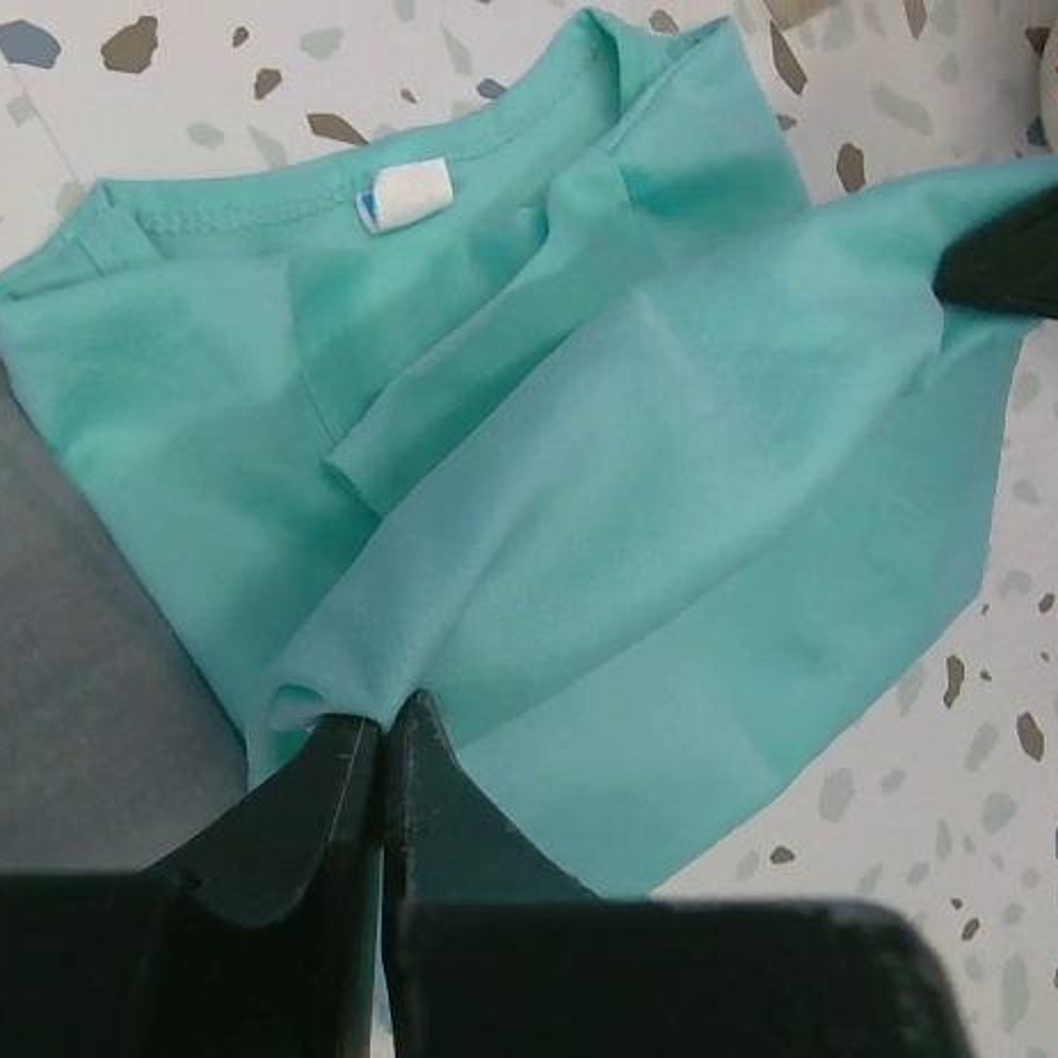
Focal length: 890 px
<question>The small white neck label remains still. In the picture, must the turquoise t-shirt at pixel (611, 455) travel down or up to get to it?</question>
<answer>up</answer>
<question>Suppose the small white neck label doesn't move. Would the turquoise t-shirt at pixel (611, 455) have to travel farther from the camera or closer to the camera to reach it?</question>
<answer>farther</answer>
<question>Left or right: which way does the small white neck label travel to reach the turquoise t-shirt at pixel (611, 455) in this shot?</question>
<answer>right</answer>
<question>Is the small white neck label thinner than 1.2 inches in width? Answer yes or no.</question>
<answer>yes</answer>
